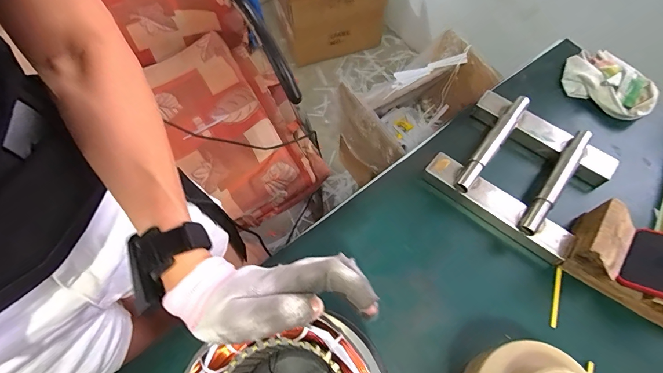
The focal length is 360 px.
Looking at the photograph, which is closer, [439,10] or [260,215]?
[260,215]

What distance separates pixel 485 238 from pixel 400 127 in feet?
2.549

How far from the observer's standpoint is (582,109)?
56.1 cm

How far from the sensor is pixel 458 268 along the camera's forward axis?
1.463ft

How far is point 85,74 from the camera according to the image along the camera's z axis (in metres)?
0.273

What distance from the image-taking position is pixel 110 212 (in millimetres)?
363

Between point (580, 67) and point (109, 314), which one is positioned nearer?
point (109, 314)

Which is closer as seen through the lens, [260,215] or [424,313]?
[424,313]

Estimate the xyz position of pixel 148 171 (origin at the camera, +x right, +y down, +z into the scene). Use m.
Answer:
(-0.142, -0.012, 0.280)

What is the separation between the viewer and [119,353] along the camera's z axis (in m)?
0.495

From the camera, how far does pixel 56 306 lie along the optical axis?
0.343 metres

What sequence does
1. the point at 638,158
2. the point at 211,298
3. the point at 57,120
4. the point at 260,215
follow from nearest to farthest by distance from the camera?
the point at 211,298 → the point at 57,120 → the point at 638,158 → the point at 260,215

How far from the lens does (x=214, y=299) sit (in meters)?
0.256

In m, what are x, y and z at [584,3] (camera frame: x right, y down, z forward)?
(0.782, -0.565, 1.120)

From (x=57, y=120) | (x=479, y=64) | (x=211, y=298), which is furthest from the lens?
(x=479, y=64)

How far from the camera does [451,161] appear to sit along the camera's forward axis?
19.21 inches

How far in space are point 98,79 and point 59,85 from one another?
31 mm

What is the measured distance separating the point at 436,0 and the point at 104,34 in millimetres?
1351

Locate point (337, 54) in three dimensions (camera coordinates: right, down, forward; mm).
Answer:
(22, -515, 1414)

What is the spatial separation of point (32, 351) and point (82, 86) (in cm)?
26.6

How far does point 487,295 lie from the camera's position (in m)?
0.433

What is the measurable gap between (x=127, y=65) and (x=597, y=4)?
1325mm

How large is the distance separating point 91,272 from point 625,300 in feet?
1.933
